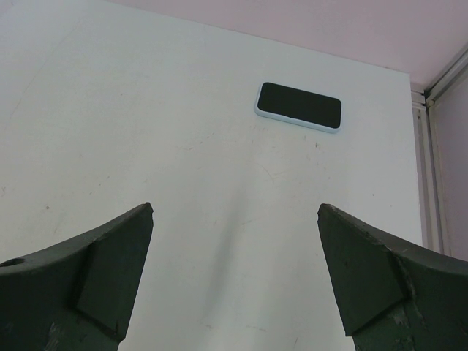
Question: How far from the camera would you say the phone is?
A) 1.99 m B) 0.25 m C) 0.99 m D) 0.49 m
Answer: D) 0.49 m

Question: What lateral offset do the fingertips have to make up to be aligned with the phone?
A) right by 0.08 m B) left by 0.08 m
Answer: A) right by 0.08 m

